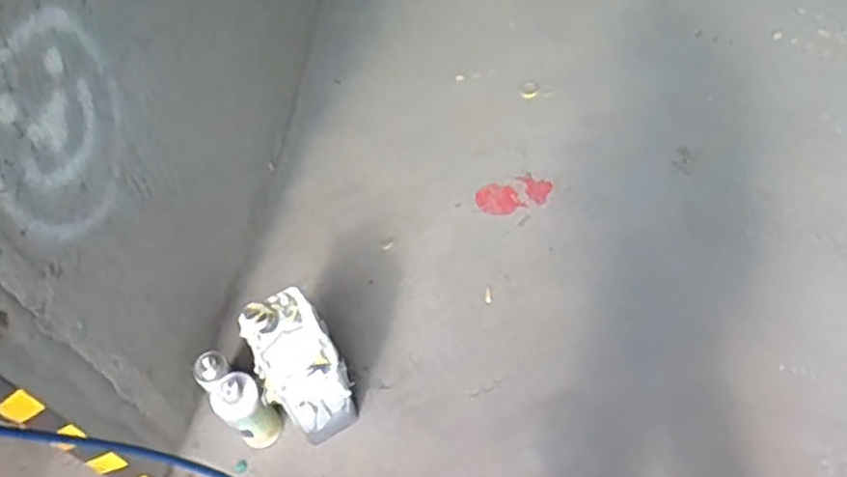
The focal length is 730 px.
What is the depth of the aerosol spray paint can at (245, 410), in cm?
137.0
